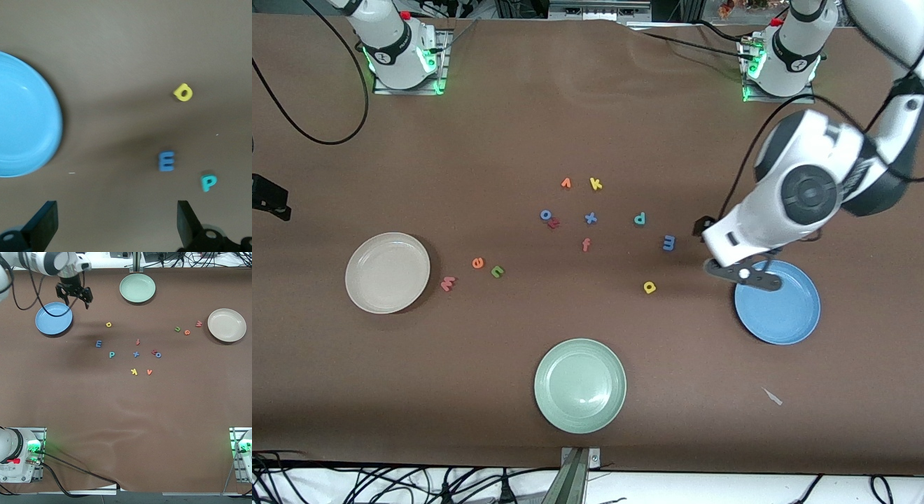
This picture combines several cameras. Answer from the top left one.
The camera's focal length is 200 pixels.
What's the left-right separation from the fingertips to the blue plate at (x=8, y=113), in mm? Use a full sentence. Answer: The lateral shift required before the jaws line up with the blue plate at (x=8, y=113) is 184 mm to the left.
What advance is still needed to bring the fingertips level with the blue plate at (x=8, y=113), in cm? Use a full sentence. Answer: The remaining forward travel before the fingers are even with the blue plate at (x=8, y=113) is 16.3 cm.
